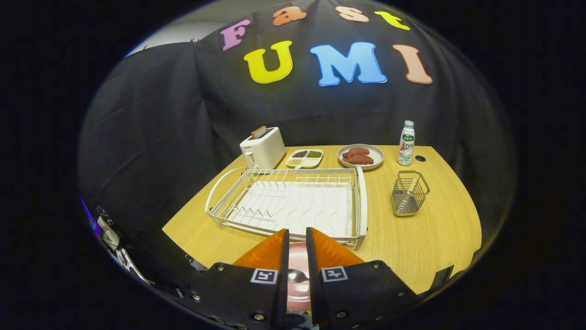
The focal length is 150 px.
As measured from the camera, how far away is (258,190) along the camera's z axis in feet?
1.766

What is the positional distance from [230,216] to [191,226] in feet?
0.620

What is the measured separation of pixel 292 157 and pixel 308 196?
1.058 ft

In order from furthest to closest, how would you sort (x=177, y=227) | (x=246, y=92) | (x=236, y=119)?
(x=236, y=119) → (x=246, y=92) → (x=177, y=227)

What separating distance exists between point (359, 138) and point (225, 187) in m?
0.739

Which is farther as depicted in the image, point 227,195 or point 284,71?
point 284,71

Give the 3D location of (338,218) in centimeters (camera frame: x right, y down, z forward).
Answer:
(10.5, 14.1, 36.4)

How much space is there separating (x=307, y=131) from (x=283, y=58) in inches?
20.47

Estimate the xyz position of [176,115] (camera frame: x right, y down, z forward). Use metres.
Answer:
(-0.804, -0.419, 0.680)

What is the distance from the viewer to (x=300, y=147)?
0.868m

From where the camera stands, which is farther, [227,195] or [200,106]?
[200,106]

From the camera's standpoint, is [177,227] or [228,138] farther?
[228,138]

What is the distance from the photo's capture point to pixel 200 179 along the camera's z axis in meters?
0.947

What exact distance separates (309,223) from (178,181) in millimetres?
940

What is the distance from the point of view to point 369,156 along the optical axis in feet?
1.999

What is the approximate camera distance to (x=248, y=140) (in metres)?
0.624

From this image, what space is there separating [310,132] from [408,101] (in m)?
0.609

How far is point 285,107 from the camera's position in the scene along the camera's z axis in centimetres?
77.0

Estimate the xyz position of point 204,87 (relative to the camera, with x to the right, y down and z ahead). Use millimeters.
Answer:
(-696, -717, 787)

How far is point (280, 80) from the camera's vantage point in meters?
0.683

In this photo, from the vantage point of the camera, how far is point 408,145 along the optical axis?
45.2 centimetres

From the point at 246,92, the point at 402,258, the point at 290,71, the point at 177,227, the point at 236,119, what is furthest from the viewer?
the point at 236,119

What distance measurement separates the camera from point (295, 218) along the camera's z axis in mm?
394
